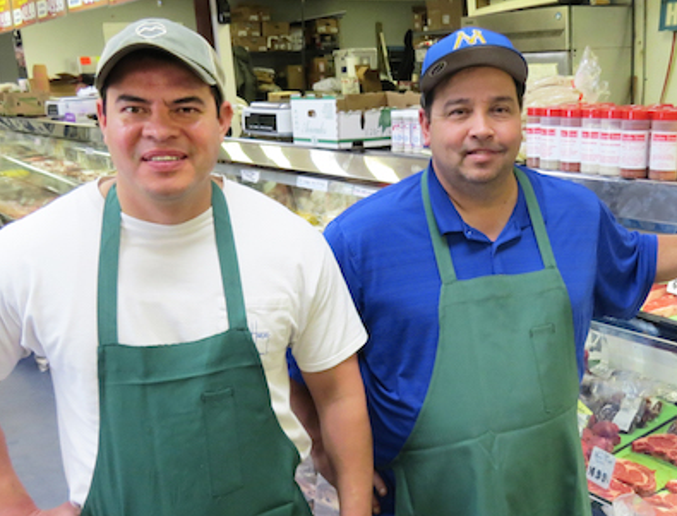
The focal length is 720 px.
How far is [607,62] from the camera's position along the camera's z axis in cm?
662

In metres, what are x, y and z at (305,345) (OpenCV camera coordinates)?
(-0.07, 0.20, 1.66)

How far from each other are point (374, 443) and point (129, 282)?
76 cm

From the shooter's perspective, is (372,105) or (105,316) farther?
(372,105)

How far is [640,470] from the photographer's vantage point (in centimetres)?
241

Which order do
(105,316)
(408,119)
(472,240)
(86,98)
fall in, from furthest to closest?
(86,98) → (408,119) → (472,240) → (105,316)

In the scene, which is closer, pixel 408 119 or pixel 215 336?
pixel 215 336

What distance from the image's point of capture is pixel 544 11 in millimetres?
6483

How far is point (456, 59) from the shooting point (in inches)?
66.3

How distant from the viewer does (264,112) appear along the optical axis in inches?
156

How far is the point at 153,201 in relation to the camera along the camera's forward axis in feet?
4.97

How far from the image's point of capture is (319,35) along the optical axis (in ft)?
43.3

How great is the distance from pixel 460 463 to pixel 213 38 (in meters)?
7.03

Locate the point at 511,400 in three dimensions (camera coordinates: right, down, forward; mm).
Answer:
(407, 335, 1666)

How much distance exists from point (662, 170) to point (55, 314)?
61.7 inches

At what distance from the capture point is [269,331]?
156 centimetres

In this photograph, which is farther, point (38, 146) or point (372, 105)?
point (38, 146)

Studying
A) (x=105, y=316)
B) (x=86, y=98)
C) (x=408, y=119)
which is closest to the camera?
(x=105, y=316)

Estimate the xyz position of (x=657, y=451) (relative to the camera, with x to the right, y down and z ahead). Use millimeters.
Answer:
(1138, 693, 2484)

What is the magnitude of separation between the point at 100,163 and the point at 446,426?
17.2 ft

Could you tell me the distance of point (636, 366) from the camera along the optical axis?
8.73 feet

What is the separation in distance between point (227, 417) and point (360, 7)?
47.1 feet

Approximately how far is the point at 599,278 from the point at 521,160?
29.0 inches
